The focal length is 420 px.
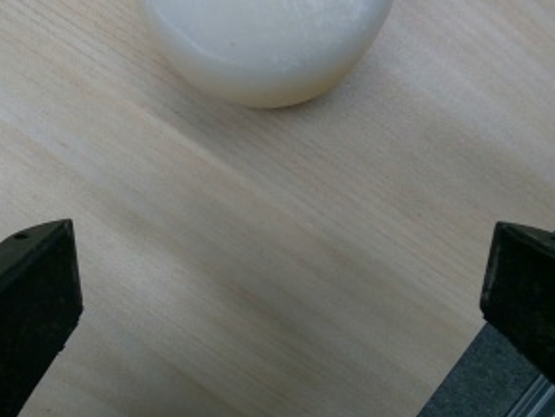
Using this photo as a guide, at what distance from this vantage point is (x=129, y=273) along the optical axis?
13.8cm

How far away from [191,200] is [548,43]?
12.5cm

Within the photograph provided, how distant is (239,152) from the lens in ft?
0.447

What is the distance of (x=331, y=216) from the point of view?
5.56 inches

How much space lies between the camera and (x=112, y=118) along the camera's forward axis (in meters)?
0.131

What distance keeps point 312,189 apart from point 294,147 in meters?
0.015

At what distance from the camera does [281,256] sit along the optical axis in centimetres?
14.1

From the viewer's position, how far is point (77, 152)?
0.132m

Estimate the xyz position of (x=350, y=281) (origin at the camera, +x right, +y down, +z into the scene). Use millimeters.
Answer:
(24, 25, 144)

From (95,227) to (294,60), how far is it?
8.6 centimetres

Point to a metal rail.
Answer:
(532, 408)

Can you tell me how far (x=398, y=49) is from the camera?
0.446 ft

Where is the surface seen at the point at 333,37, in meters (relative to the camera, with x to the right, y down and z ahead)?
(0.013, -0.039, 0.096)

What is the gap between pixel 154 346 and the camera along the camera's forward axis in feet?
0.466

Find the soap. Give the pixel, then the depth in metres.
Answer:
[265,29], 0.093 metres

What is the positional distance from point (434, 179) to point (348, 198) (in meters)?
0.029
